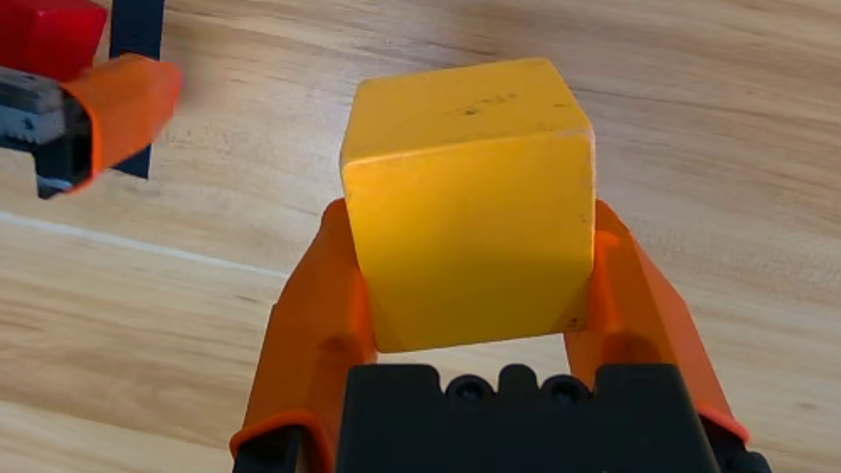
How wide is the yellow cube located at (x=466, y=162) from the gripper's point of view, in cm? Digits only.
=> 4.2
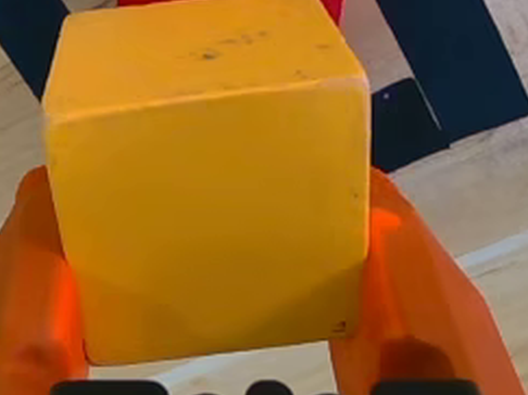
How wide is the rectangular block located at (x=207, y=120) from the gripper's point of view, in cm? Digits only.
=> 4.2
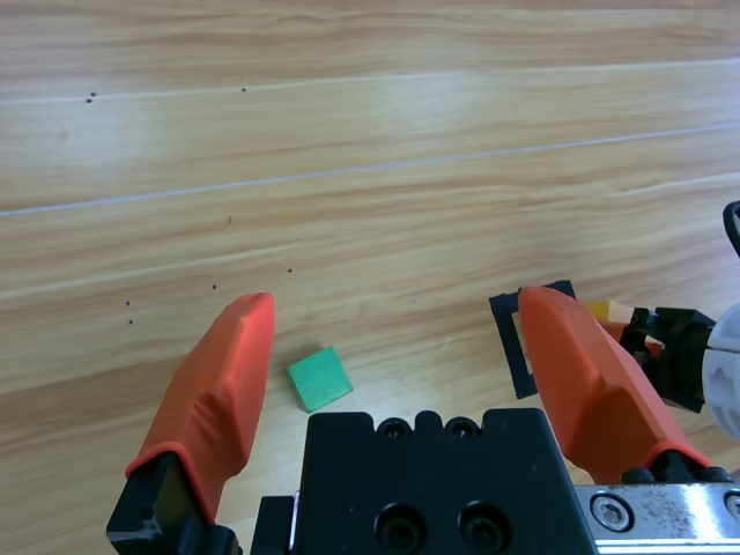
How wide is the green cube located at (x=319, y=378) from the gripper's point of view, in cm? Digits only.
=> 3.9
